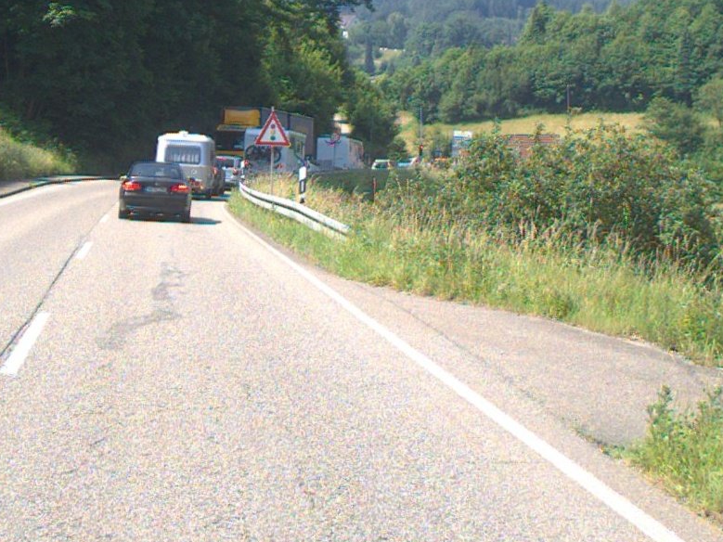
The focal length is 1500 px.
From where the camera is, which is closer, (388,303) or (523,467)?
(523,467)

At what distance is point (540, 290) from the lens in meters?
16.7

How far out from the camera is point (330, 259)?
21.3 meters

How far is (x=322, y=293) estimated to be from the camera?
682 inches

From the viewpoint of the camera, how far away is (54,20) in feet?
220

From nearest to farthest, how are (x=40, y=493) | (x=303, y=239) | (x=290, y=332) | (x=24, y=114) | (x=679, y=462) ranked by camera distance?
(x=40, y=493)
(x=679, y=462)
(x=290, y=332)
(x=303, y=239)
(x=24, y=114)

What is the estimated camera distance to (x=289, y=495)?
6994mm

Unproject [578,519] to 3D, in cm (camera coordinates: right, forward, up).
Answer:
(93, 673, -102)

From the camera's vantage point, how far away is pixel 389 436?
335 inches

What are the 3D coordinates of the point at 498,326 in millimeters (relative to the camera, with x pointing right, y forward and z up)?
(1313, 14784, -497)

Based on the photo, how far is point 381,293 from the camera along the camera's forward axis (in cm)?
1761

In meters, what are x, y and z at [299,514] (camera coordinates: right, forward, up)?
(-0.27, 6.49, -0.99)

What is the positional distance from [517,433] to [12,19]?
62783mm

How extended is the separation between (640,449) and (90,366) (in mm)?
4393

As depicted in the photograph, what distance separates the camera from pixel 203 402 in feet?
30.9

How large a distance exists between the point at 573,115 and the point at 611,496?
23312mm

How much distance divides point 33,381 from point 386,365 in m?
2.80

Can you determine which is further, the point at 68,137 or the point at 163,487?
the point at 68,137

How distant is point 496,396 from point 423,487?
2.93 metres

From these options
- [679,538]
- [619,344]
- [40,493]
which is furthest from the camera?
[619,344]

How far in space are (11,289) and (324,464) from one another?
963cm

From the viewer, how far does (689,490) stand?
7259 mm

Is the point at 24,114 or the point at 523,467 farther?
the point at 24,114
